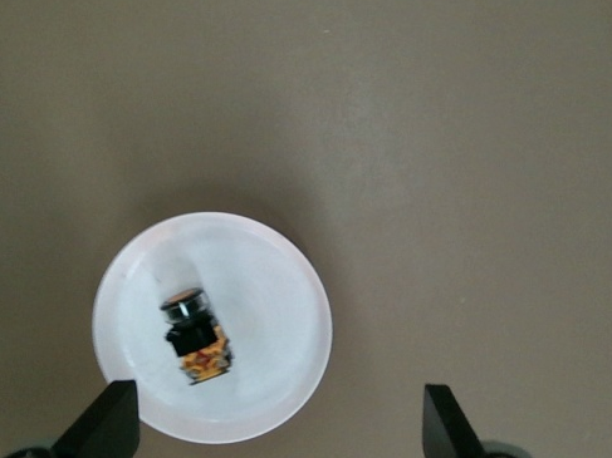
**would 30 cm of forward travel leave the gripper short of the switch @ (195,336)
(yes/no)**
No

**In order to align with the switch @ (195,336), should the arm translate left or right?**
I'd say left.

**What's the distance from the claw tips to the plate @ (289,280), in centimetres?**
The fingertips are 21.7 cm from the plate @ (289,280).

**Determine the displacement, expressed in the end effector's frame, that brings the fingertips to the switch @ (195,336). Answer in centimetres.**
Using the gripper's own axes, the move from the fingertips to the switch @ (195,336) is 7.8 cm to the left, 5.1 cm down and 19.4 cm forward.

